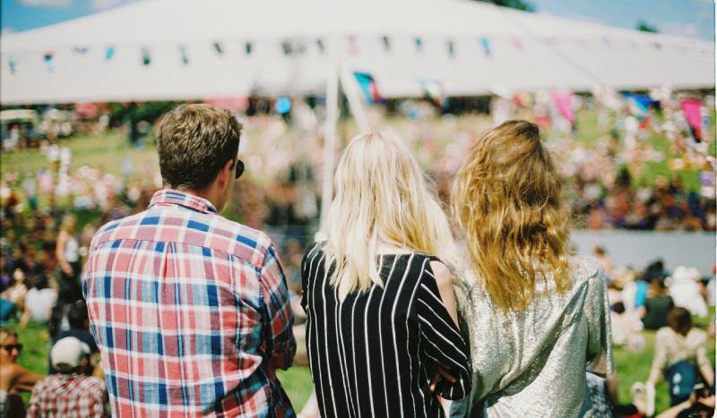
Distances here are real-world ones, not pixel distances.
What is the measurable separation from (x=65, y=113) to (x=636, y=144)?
14.0 meters

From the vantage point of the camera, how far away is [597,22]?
5750mm

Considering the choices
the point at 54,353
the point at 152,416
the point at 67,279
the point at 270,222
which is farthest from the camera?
the point at 270,222

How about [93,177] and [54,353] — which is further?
[93,177]

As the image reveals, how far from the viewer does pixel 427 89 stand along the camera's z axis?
218 inches

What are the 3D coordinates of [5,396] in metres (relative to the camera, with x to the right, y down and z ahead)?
(-1.88, 1.00, 2.86)

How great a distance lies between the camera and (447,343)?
148 centimetres

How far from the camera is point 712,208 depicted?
920 cm

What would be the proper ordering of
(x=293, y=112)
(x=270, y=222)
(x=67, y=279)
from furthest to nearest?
1. (x=270, y=222)
2. (x=293, y=112)
3. (x=67, y=279)

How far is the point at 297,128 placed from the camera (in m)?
7.83

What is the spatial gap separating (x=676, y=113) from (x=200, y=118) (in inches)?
167

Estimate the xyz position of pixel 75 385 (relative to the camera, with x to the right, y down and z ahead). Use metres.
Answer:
(-1.26, 0.79, 2.39)

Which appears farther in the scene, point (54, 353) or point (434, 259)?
point (54, 353)

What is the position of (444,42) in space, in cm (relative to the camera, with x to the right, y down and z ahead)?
(83, -161, 520)

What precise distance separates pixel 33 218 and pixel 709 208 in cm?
1071

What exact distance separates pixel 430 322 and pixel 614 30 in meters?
5.15

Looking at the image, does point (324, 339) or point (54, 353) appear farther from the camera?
point (54, 353)

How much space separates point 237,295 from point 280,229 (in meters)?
7.43

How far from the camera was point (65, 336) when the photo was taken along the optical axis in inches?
104

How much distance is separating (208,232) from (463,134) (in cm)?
1528

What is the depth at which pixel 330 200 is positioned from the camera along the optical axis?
13.2 ft

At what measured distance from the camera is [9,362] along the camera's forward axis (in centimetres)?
300

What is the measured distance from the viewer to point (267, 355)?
1.52m
